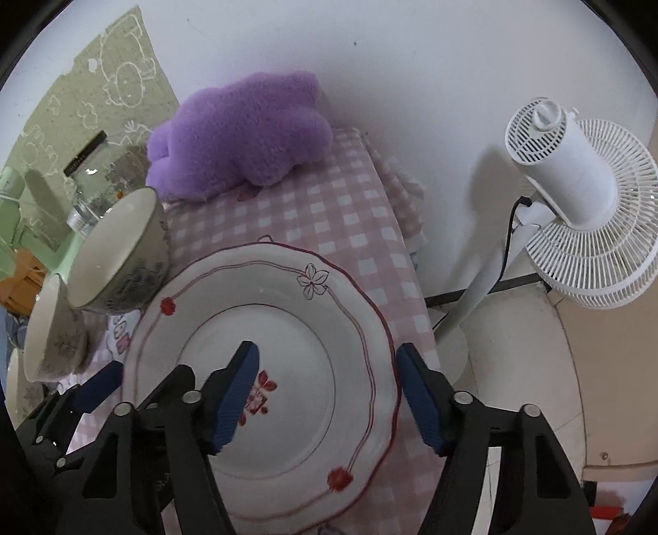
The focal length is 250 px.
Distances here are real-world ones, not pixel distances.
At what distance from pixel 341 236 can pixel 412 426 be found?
0.140 meters

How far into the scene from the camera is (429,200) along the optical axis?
42.2cm

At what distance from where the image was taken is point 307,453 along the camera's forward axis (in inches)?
4.71

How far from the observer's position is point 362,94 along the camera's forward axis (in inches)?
9.95

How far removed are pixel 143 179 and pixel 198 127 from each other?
12.3 centimetres

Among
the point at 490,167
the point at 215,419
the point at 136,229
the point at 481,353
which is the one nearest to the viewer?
the point at 215,419

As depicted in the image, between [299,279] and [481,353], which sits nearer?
[299,279]

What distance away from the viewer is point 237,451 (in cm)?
12.5

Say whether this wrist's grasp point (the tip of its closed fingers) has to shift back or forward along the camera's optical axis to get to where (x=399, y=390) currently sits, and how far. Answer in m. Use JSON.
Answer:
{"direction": "back", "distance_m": 0.025}

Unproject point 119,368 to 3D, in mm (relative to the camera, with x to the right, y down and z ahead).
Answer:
(-157, 65, 135)

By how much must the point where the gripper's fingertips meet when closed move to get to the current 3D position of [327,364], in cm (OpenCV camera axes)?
(-0.1, 1.1, 1.1)

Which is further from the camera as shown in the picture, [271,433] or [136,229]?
[136,229]

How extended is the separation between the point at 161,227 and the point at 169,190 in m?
0.103

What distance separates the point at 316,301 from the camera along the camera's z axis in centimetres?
14.3

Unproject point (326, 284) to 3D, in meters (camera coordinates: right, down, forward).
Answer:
(0.000, 0.002, 0.140)

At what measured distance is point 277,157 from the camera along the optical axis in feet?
0.699

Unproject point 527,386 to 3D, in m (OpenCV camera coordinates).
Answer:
(0.742, 0.385, 0.656)

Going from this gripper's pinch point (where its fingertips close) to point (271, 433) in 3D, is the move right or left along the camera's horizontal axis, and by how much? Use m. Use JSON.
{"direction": "left", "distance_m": 0.034}

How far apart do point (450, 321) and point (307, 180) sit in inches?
19.35

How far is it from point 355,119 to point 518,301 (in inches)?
37.77

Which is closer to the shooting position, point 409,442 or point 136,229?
point 409,442

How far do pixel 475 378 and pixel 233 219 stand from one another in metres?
0.882

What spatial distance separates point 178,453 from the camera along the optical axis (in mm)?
47

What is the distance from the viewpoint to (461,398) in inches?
2.81

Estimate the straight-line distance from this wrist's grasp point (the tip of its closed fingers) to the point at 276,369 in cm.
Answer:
4.1

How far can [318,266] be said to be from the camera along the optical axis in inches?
5.68

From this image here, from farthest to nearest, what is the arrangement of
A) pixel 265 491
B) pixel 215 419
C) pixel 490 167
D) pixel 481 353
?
1. pixel 481 353
2. pixel 490 167
3. pixel 265 491
4. pixel 215 419
